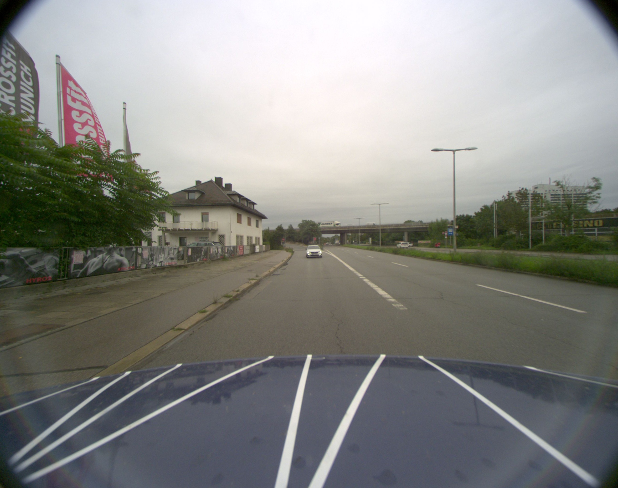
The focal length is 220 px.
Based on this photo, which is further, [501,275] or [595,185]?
[595,185]

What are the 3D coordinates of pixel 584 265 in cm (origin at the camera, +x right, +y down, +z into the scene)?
(878, 61, 696)

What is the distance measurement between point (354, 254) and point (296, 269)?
12786 mm

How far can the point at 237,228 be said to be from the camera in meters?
30.1

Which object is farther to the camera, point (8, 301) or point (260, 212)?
point (260, 212)

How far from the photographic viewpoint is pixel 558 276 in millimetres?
7793

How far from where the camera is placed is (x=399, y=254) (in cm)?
2302

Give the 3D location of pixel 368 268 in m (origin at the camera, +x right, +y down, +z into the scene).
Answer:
(3.41, 1.29, 12.72)

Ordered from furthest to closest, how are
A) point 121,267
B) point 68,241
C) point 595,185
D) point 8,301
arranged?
point 595,185, point 121,267, point 68,241, point 8,301

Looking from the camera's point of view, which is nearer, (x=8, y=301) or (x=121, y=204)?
(x=8, y=301)

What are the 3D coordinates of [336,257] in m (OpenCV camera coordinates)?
(2.64, 1.12, 21.77)

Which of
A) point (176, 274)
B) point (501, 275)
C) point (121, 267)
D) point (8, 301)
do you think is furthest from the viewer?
point (176, 274)

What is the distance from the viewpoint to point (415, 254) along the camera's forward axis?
20.6m

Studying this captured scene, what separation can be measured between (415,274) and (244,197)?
28.9 meters

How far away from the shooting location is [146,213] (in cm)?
863

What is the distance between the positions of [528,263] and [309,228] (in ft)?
221

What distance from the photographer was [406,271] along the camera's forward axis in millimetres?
10785

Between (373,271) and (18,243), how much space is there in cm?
1203

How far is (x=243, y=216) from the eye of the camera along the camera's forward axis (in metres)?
32.2

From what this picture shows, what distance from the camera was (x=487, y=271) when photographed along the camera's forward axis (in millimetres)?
9982

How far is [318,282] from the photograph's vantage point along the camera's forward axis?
8.88 meters

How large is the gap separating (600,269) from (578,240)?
25568mm

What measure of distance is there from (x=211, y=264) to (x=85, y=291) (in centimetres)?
863
